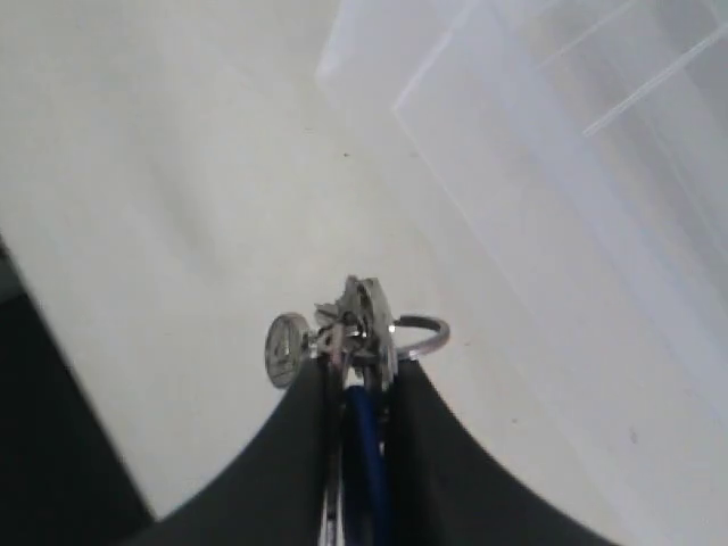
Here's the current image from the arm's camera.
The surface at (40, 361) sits 19.0 centimetres from the camera.
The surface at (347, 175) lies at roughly 22.9 centimetres from the camera.
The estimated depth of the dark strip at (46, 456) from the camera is 18.6 centimetres.
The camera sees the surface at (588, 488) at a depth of 23.8 centimetres.
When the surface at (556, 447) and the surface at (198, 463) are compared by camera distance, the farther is the surface at (556, 447).
